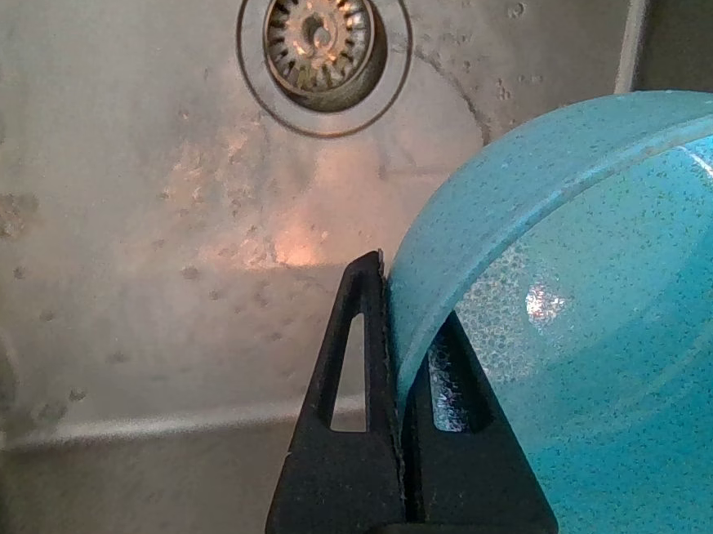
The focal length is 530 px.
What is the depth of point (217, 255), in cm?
37.0
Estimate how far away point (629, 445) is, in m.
0.154
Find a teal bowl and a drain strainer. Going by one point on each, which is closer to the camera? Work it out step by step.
Teal bowl: pixel (631, 245), depth ≈ 14.7 cm
Drain strainer: pixel (323, 42), depth ≈ 35.1 cm
Depths: 14.7 < 35.1
Closer: teal bowl
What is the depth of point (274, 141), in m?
0.360
